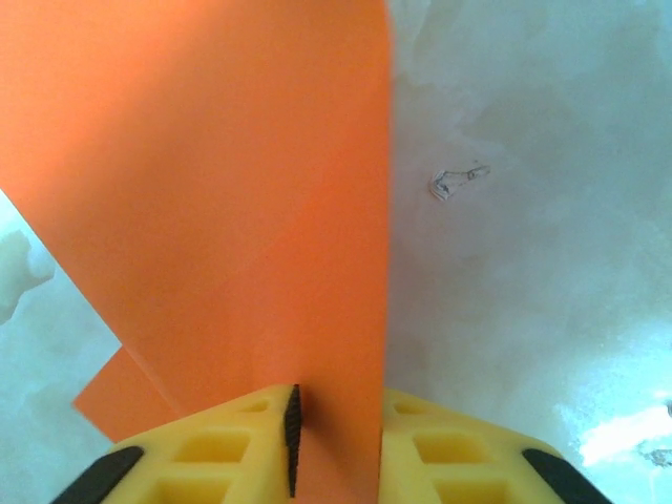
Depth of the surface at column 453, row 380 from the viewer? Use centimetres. approximately 10.2cm
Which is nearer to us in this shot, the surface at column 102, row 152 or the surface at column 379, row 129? the surface at column 379, row 129
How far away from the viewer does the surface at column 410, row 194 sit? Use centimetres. approximately 10.6cm
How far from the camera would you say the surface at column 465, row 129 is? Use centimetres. approximately 10.2cm
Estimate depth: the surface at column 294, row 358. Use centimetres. approximately 10.6cm
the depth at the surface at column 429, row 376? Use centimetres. approximately 10.4cm
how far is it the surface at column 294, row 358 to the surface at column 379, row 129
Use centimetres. approximately 6.3cm
